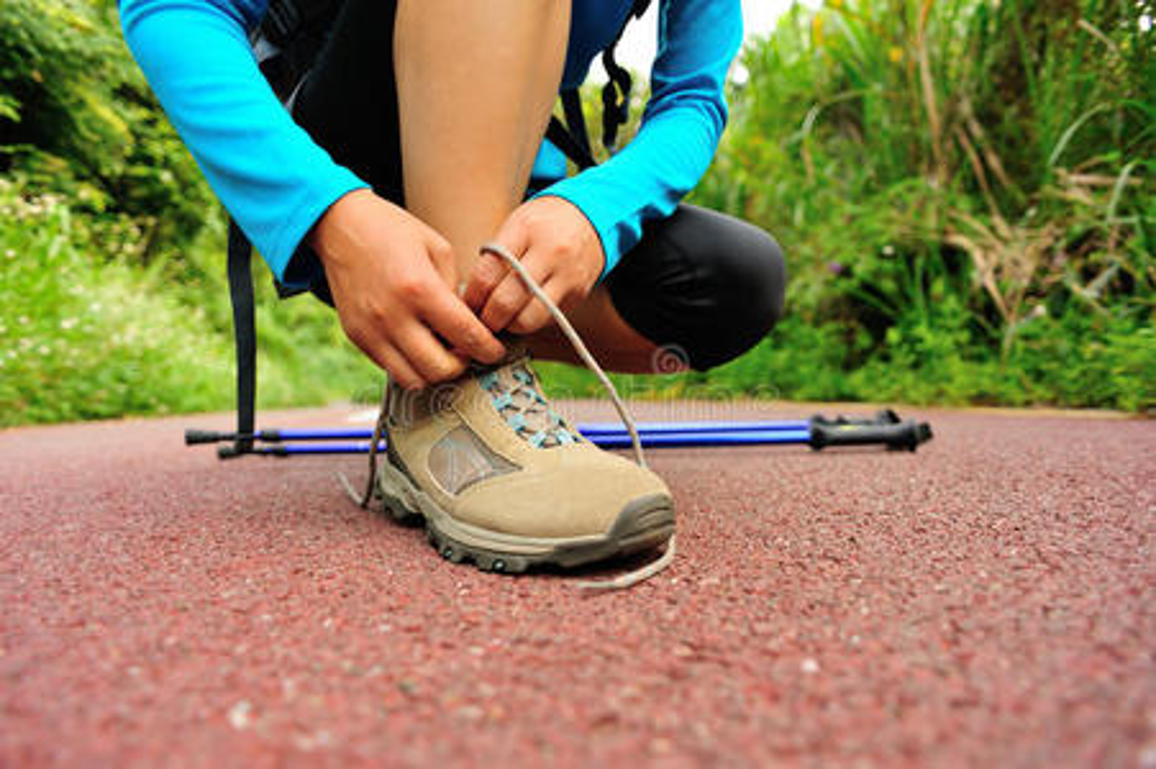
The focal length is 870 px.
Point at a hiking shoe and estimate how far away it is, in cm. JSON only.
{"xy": [513, 475], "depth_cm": 52.6}
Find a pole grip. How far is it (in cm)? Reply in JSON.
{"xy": [870, 437], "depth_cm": 92.2}
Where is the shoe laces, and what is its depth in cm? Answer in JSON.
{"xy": [536, 411], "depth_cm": 56.8}
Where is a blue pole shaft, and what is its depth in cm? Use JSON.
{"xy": [601, 442], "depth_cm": 91.8}
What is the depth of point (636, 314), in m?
0.781
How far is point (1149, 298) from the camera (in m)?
1.264
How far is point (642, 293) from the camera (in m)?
0.763
